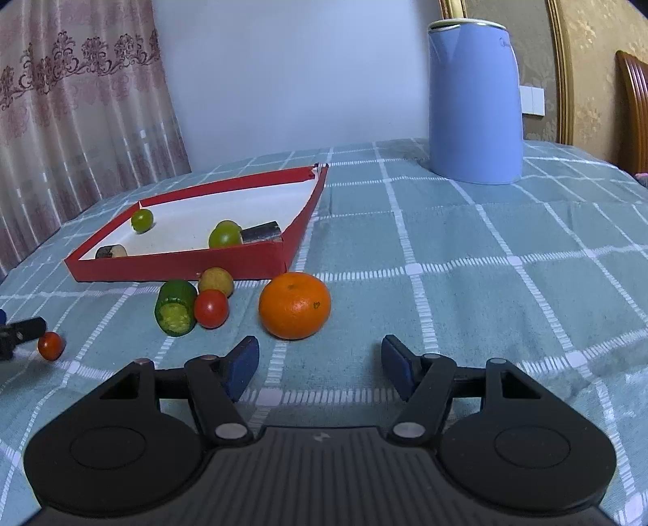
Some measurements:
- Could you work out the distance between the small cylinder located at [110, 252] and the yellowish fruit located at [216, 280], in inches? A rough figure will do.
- about 6 inches
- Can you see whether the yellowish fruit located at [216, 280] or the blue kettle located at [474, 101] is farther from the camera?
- the blue kettle
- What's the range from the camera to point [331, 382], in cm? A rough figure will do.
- about 15 centimeters
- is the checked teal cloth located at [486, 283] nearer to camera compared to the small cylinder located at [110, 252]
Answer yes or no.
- yes
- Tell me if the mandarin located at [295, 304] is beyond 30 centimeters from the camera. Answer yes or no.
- no
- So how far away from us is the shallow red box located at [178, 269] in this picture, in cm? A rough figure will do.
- about 25 centimeters
